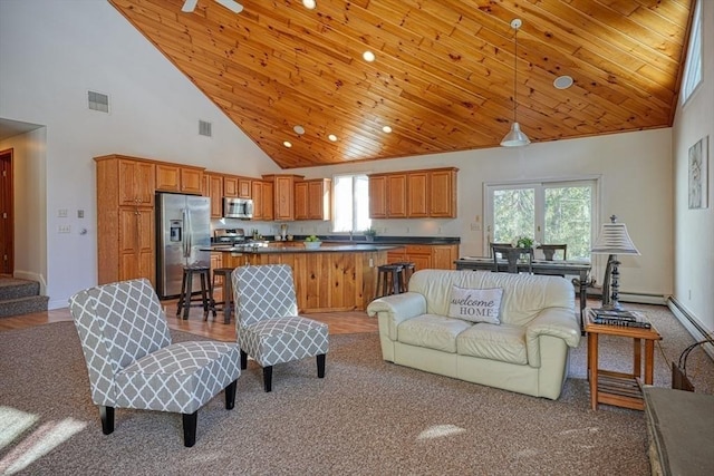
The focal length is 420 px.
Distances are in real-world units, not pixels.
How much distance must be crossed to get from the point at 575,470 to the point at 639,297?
539cm

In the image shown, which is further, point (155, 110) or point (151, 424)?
point (155, 110)

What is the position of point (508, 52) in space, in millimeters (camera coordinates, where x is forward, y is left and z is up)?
(5176, -1884, 2308)

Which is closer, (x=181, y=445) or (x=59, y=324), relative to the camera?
(x=181, y=445)

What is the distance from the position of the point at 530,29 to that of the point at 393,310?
3595 mm

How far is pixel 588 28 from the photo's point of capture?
176 inches

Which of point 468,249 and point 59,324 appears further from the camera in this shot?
point 468,249

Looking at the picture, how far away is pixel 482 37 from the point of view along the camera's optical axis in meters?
5.00

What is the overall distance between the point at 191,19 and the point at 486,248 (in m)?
6.20

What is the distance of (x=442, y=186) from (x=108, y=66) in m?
6.05

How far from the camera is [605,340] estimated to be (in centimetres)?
430

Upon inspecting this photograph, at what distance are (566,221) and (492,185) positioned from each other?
1378mm

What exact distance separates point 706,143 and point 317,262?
437 cm

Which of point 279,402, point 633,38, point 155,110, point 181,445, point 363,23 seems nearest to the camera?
point 181,445

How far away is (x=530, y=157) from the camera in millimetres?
7176

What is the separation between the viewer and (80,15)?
642 cm

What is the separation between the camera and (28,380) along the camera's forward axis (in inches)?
130

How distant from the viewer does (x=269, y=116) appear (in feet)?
27.2

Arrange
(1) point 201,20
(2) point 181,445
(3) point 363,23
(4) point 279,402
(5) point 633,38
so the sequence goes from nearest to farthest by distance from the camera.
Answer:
(2) point 181,445, (4) point 279,402, (5) point 633,38, (3) point 363,23, (1) point 201,20

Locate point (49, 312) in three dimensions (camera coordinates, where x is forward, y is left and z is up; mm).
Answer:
(5965, 4415, -1074)

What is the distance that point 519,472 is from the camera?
2039 millimetres

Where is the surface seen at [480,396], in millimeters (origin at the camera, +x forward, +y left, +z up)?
(2932, -870, -1118)

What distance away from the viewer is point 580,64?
16.7 feet
